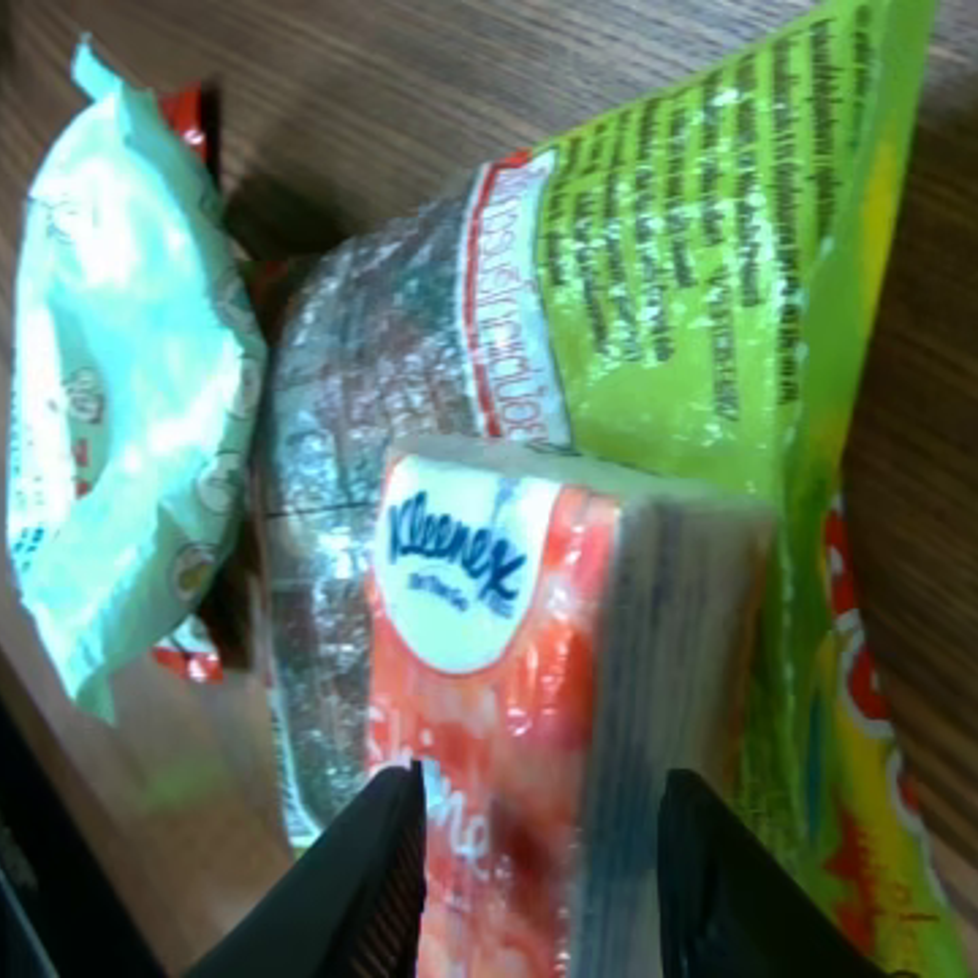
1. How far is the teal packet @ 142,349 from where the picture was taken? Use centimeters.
17 centimeters
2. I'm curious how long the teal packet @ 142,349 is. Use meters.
0.10 meters
